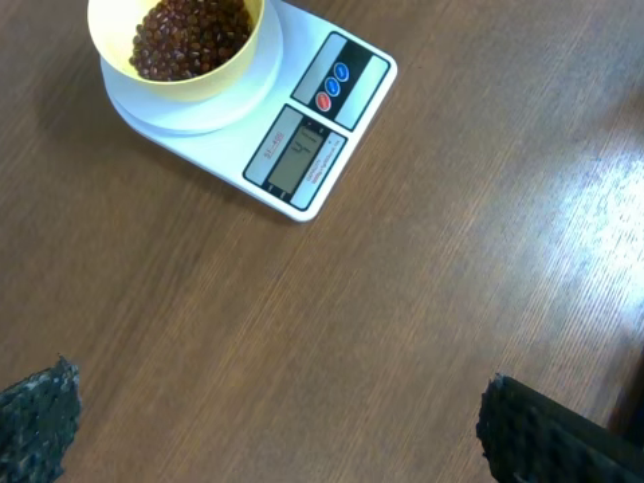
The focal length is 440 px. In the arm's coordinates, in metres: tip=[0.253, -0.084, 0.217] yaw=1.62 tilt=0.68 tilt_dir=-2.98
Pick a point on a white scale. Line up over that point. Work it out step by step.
White scale: pixel (273, 134)
Going straight down, the gripper lands at: (313, 356)
Offset right in the picture ≈ -0.030 m
Offset up in the picture ≈ 0.164 m
Picture right, in the arm's axes = (cos(yaw), sin(yaw)) = (cos(1.62), sin(1.62)) = (-0.049, 0.999)
Picture up, in the arm's axes = (-sin(yaw), cos(yaw)) = (-0.999, -0.049)
Move = offset right × picture right + offset up × picture up = -0.030 × (-0.049, 0.999) + 0.164 × (-0.999, -0.049) = (-0.162, -0.038) m
Goal = tip + move = (0.253, -0.084) + (-0.162, -0.038) = (0.091, -0.122) m
Length of the move = √((-0.162)² + (-0.038)²) = 0.166 m
Lined up before the move (within 0.02 m)? 0.166 ≥ 0.02, so no
